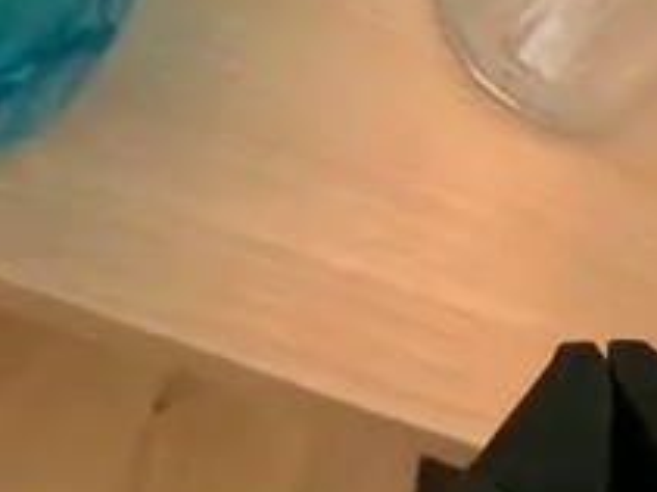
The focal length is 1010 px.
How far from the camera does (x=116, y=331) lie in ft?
0.515

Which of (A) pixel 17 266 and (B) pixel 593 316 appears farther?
(B) pixel 593 316

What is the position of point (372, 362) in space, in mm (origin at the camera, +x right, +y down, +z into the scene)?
(8, 19, 165)

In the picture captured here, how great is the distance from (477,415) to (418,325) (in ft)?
0.059

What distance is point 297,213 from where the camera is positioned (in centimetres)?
17.1

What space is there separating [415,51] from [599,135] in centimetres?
4.3

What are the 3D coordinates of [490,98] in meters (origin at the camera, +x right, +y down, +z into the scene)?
(0.033, -0.030, 0.198)

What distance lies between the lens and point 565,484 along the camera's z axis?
71mm

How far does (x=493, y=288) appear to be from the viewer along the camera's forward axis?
0.179 meters

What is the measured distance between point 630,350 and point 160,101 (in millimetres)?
97

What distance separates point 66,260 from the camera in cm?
15.5

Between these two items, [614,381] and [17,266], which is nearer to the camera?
[614,381]

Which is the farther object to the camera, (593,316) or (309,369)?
(593,316)

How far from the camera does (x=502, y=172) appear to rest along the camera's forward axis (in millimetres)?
191

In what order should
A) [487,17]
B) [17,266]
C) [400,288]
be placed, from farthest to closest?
1. [487,17]
2. [400,288]
3. [17,266]

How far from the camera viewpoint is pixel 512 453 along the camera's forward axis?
77 millimetres

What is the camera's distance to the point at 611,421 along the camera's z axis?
0.273 feet

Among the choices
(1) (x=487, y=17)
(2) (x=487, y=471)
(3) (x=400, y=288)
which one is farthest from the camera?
(1) (x=487, y=17)

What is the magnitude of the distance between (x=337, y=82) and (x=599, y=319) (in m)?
0.065

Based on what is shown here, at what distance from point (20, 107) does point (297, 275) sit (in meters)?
0.049

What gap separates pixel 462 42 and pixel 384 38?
17 mm

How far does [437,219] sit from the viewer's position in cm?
18.1

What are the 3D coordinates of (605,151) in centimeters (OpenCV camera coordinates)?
(5.8, -2.0, 20.3)
